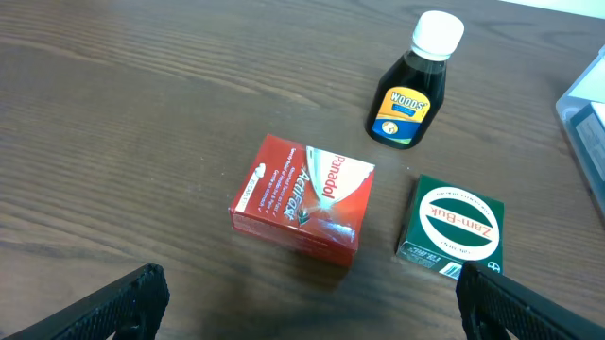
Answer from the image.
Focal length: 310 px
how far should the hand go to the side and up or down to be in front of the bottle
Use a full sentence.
The end effector points straight at the bottle after shifting 81 mm to the right and 18 mm up.

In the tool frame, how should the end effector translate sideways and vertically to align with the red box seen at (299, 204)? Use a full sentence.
To line the gripper up with the red box seen at (299, 204) in its own frame, it should move 3 mm to the left and 38 mm down.

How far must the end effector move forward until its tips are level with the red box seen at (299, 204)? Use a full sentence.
Ignoring sideways offset, the red box seen at (299, 204) is ahead of the fingertips along the tool axis by 103 mm.

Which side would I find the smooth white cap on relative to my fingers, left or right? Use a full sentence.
Aligning the TCP with the smooth white cap requires a shift to the right.

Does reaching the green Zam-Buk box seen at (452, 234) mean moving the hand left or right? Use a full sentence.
Relative to my fingers, the green Zam-Buk box seen at (452, 234) is on my right.

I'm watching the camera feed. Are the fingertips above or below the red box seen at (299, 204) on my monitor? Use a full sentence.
The fingertips appear below the red box seen at (299, 204) in the shot.

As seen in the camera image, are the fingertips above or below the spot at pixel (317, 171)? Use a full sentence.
In the camera image, the fingertips are below the spot at pixel (317, 171).

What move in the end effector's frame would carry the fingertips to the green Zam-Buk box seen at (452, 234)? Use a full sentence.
The TCP reaches the green Zam-Buk box seen at (452, 234) after a tool-frame translation of 101 mm to the right, 58 mm down and 96 mm forward.

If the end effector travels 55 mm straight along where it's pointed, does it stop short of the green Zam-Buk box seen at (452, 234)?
Yes.

